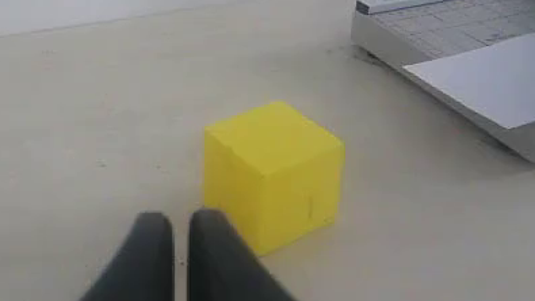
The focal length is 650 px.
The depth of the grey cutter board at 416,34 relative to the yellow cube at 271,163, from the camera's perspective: farther.
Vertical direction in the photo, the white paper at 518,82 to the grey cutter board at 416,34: up.
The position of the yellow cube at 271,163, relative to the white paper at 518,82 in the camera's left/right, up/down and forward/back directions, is 20.2 centimetres left, 5.0 centimetres down and 12.3 centimetres back.
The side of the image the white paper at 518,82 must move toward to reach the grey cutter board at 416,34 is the left.
